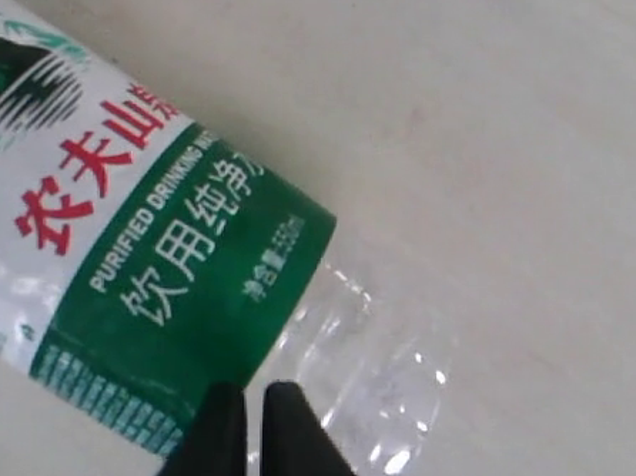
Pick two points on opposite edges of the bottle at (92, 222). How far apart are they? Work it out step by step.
Physical size ≈ 6.4 cm
Edge pixels: (7, 360), (167, 103)
Size in the image = √((167 - 7)² + (360 - 103)²) = 303 px
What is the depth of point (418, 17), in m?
0.169
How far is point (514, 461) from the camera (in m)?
0.199
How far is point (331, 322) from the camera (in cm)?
19.1
